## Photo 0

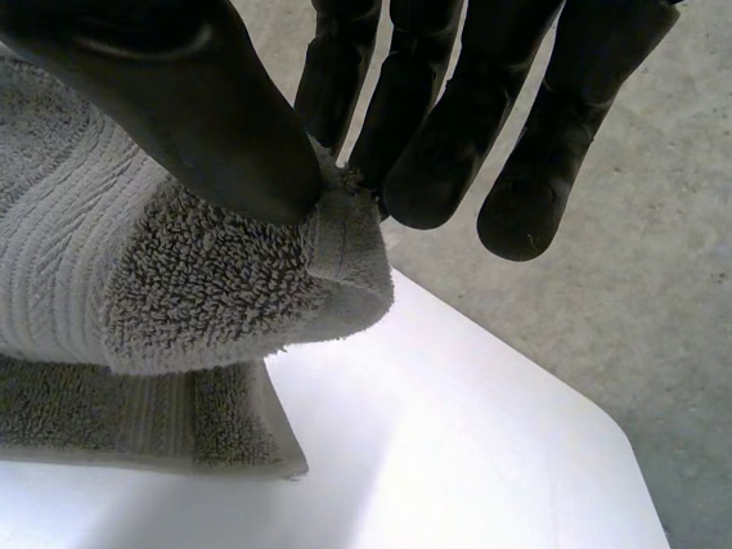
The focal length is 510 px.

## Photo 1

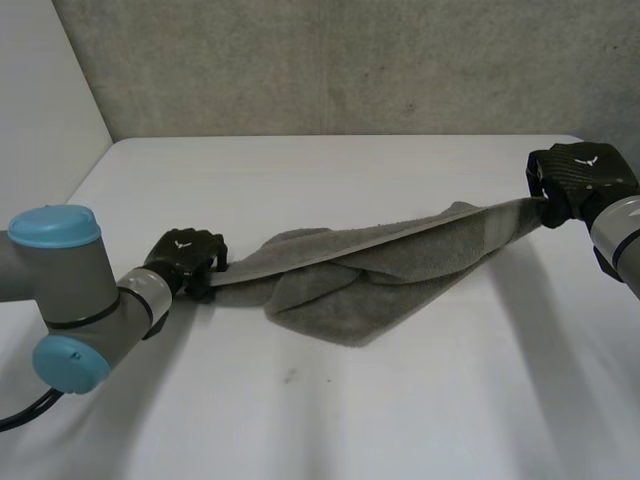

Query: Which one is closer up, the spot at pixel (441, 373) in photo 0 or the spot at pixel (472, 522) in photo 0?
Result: The spot at pixel (472, 522) in photo 0
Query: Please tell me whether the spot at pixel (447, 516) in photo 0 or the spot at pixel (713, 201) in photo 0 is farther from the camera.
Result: The spot at pixel (713, 201) in photo 0
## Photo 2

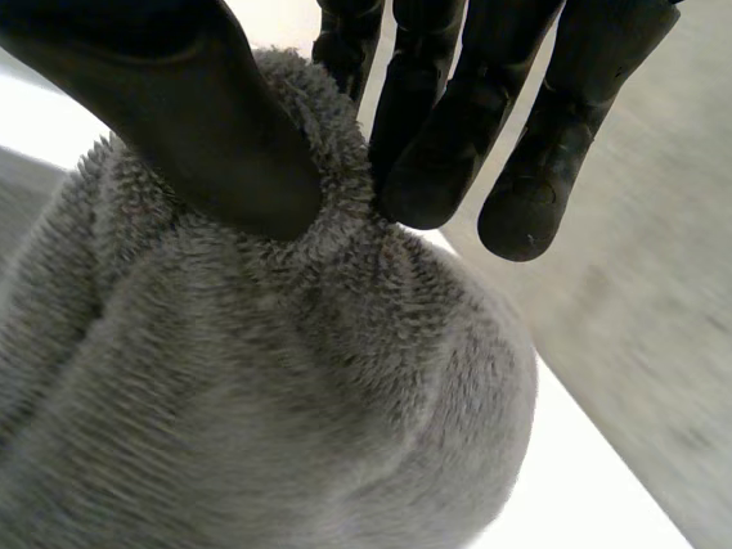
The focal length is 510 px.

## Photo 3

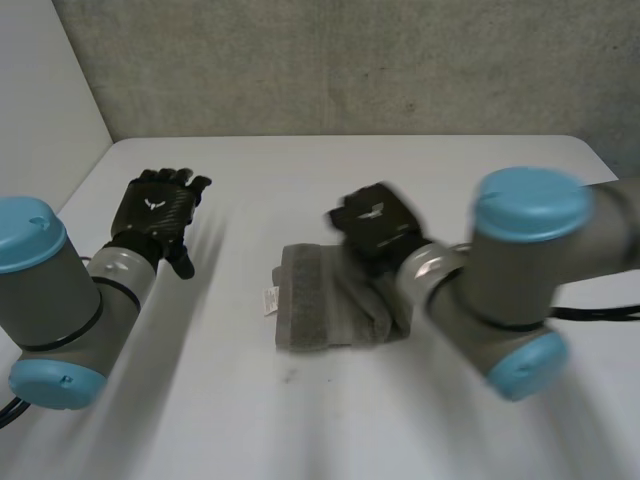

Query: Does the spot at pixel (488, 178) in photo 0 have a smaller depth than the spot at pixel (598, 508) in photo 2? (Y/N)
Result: N
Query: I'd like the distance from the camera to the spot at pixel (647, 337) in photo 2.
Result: 56.2 cm
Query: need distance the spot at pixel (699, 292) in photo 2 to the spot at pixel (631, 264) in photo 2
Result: 7.2 cm
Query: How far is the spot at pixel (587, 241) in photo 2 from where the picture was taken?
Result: 60.7 cm
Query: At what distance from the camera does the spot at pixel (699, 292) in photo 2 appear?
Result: 53.6 cm
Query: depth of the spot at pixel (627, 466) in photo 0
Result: 54.9 cm
